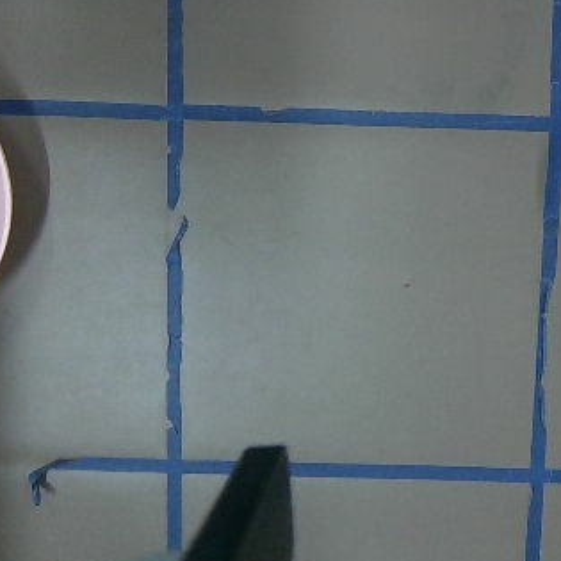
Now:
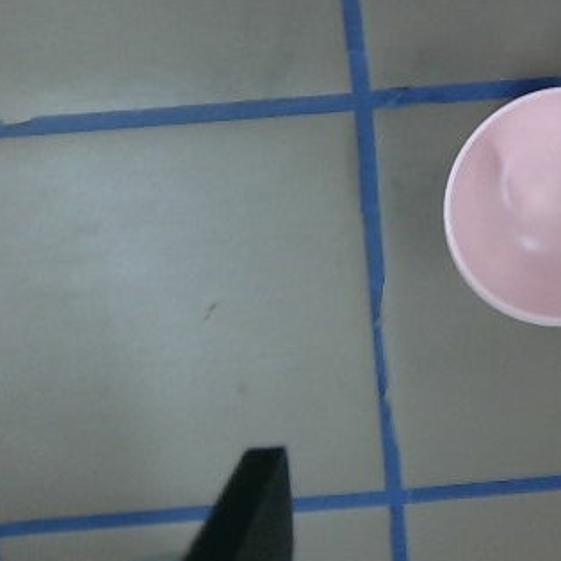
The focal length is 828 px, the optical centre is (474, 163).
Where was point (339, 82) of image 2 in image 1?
[541, 107]
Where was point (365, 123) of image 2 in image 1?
[558, 143]
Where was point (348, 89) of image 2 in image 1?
[547, 113]
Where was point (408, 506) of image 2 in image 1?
[548, 485]
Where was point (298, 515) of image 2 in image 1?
[449, 484]
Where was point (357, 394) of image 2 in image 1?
[516, 377]
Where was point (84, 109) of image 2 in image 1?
[330, 105]
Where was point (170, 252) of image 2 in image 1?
[379, 233]
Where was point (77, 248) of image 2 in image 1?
[302, 222]
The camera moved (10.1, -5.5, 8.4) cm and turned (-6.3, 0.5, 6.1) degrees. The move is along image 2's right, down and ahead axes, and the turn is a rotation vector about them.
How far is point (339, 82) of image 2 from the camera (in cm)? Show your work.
In image 1: (541, 107)
Lens distortion: small
With the camera's turn undone = (541, 107) rotated by (6.3, -0.5, -6.1) degrees = (523, 8)
Disparity in x = 523 - 339 = 184 px
Pixels from centre = 523 - 474 = 49 px
Depth = (focal length * move right - pixels from centre * move ahead) / disparity = (828 * 10.1 - 49 * 8.4) / 184 = (8362.8 - 411.6) / 184 = 7951.2 / 184 = 43.2 cm
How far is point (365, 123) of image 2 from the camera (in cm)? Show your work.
In image 1: (558, 143)
Lens distortion: small
With the camera's turn undone = (558, 143) rotated by (6.3, -0.5, -6.1) degrees = (544, 43)
Disparity in x = 544 - 365 = 179 px
Pixels from centre = 544 - 474 = 70 px
Depth = (focal length * move right - pixels from centre * move ahead) / disparity = (828 * 10.1 - 70 * 8.4) / 179 = (8362.8 - 588) / 179 = 7774.8 / 179 = 43.4 cm
